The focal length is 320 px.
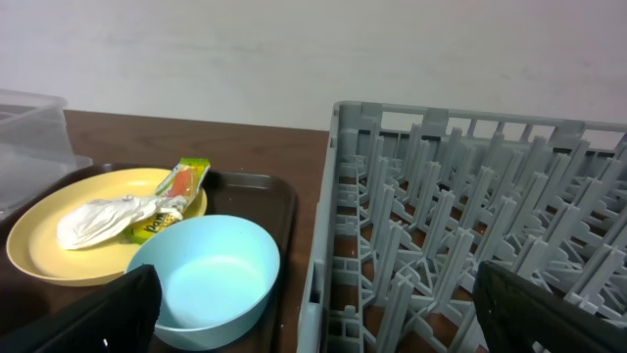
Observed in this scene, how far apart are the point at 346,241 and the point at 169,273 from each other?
0.174m

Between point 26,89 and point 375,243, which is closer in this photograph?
point 375,243

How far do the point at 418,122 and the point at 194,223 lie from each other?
1.135ft

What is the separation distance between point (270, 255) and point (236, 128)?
37.5 cm

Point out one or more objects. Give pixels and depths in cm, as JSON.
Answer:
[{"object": "plate", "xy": [59, 256], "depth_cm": 30.3}, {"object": "blue bowl", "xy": [212, 275], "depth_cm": 28.9}]

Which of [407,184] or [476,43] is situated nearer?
[407,184]

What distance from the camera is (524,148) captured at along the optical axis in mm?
453

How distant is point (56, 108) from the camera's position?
0.380m

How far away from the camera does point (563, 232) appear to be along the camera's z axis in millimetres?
285

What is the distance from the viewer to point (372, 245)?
1.049 feet

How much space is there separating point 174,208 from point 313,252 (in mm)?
198

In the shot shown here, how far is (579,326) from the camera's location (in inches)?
2.38

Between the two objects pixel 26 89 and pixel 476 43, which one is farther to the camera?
pixel 26 89

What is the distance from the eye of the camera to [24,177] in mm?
368

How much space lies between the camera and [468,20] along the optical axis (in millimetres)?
498

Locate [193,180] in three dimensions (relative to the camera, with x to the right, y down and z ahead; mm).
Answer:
(-140, 7, 379)

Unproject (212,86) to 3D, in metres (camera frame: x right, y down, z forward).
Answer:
(-0.181, -0.162, 0.584)

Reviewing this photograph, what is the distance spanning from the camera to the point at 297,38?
52.9cm
